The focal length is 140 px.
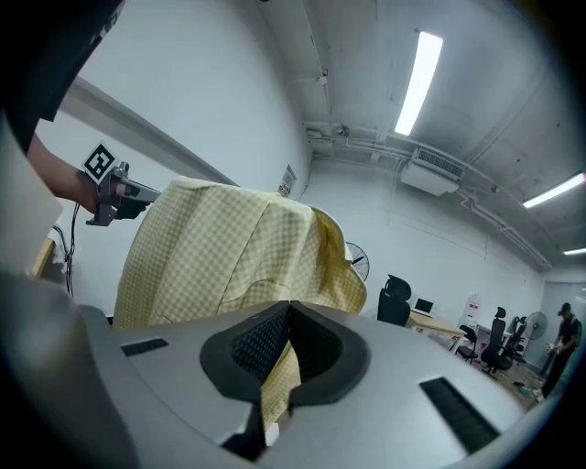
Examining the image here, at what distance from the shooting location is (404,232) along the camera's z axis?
85.71 inches

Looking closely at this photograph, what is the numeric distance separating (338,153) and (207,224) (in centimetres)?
321.7

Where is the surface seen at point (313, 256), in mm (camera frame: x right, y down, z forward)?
(23, 25, 154)

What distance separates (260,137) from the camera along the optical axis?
1.353 metres

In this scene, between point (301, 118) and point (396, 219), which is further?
point (396, 219)

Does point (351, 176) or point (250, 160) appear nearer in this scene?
point (250, 160)

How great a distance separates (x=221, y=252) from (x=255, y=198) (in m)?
0.057

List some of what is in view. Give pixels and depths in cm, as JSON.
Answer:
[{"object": "shirt", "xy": [220, 256], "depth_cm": 10.9}]

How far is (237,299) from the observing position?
0.357 feet

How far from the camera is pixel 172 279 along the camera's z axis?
0.333 feet

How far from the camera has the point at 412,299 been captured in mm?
1705

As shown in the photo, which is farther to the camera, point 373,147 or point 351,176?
point 351,176

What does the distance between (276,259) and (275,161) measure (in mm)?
1905

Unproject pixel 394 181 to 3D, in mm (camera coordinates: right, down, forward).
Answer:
(2029, -1041, 2335)

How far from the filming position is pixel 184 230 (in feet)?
0.382

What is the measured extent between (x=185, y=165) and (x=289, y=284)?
132.5 centimetres

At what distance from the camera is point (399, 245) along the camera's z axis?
7.123 feet

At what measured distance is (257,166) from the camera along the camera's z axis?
1478mm
